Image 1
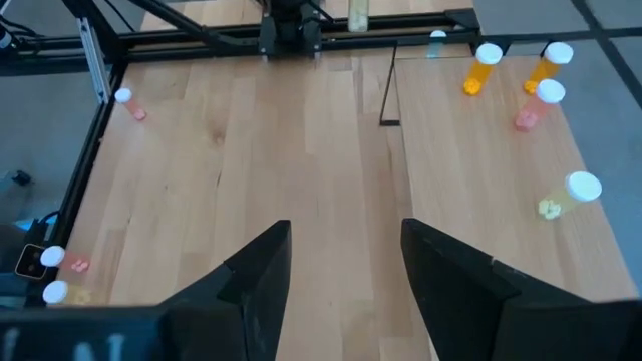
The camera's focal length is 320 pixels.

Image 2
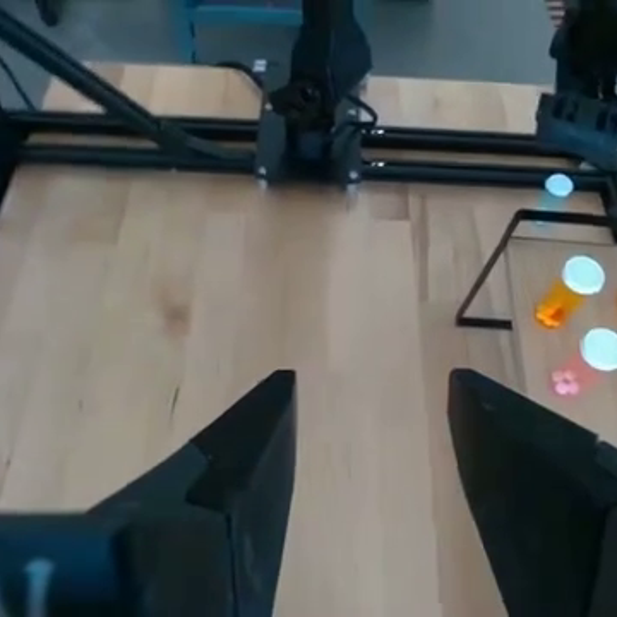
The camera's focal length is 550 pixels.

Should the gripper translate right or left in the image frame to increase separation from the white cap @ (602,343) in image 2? Left.
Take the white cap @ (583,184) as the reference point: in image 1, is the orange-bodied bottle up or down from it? Up.
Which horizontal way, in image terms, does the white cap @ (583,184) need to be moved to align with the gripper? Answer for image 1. Left.
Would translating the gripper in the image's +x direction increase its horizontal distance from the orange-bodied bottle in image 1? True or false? False.
